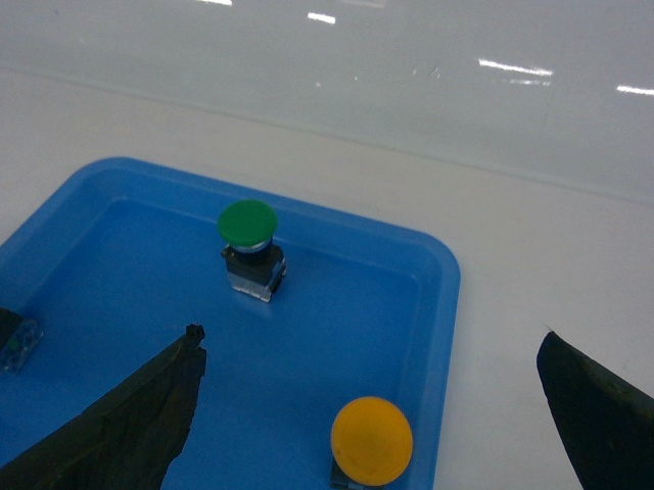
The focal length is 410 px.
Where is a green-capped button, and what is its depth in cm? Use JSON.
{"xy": [247, 226], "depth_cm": 27.1}
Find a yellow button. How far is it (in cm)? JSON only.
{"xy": [370, 442], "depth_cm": 19.6}
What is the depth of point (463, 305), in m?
0.336
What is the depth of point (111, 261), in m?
0.341
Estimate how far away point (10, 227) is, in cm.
36.1
